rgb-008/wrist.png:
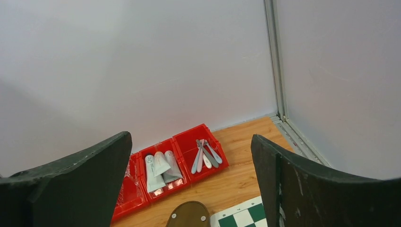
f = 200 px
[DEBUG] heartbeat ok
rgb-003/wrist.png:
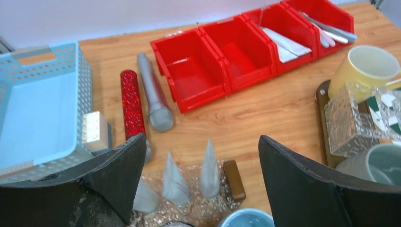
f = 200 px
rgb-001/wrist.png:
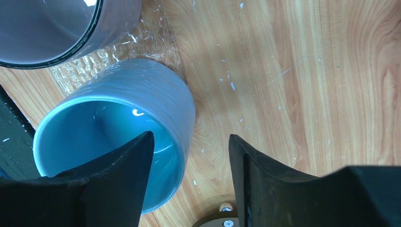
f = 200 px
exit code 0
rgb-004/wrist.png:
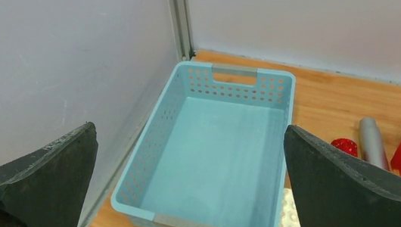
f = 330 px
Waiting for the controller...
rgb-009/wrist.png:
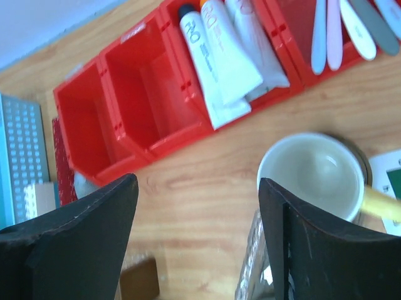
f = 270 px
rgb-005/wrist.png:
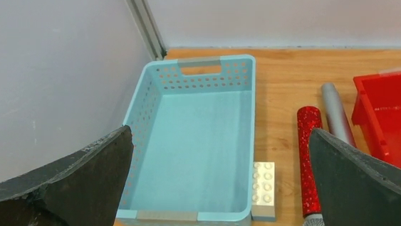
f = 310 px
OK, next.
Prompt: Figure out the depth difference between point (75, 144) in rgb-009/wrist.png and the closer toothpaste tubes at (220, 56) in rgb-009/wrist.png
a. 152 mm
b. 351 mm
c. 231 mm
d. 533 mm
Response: a. 152 mm

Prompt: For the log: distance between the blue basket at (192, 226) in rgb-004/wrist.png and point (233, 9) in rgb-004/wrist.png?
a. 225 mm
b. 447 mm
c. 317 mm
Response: b. 447 mm

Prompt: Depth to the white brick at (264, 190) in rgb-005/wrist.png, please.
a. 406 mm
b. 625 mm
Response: a. 406 mm

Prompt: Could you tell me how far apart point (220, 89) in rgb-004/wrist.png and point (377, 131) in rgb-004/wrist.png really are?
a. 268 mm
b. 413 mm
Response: a. 268 mm

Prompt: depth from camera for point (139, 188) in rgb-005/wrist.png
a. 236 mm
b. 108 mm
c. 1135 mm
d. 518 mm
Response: d. 518 mm

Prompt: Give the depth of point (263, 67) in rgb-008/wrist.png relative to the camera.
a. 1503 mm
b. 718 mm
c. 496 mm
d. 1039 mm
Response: b. 718 mm

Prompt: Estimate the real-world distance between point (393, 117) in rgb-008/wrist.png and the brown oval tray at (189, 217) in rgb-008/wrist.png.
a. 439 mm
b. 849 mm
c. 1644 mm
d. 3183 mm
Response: a. 439 mm

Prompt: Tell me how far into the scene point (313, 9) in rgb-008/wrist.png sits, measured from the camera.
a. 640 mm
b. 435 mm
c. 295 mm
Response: b. 435 mm

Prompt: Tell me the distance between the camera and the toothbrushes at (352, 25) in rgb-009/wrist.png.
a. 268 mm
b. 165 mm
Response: a. 268 mm

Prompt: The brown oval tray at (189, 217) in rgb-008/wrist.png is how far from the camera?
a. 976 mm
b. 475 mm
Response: b. 475 mm

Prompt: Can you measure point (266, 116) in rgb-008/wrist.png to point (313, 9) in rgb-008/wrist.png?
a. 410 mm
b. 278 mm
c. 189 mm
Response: a. 410 mm

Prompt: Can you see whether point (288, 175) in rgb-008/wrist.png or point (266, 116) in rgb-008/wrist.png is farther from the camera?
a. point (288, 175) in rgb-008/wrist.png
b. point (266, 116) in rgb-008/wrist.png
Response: b. point (266, 116) in rgb-008/wrist.png

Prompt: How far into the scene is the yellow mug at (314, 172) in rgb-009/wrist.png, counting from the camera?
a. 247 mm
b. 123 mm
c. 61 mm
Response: a. 247 mm

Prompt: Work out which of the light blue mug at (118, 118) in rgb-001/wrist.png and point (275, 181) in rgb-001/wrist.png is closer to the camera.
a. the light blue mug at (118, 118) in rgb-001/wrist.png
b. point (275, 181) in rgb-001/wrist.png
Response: b. point (275, 181) in rgb-001/wrist.png

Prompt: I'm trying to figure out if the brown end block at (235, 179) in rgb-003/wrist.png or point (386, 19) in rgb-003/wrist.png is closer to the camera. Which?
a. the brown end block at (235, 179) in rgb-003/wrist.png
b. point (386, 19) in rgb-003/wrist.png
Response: a. the brown end block at (235, 179) in rgb-003/wrist.png

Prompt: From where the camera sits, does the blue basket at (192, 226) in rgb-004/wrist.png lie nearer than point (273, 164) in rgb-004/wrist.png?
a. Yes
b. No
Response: a. Yes

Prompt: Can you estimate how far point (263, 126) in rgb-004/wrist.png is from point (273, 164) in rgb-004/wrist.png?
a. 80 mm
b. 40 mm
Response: a. 80 mm

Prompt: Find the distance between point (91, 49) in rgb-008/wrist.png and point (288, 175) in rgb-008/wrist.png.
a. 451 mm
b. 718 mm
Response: b. 718 mm

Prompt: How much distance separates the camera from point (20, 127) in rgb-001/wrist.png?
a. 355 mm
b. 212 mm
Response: b. 212 mm

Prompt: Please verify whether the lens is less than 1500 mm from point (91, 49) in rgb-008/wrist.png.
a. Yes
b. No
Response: a. Yes

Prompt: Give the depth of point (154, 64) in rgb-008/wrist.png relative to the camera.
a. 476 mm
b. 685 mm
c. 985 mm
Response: b. 685 mm

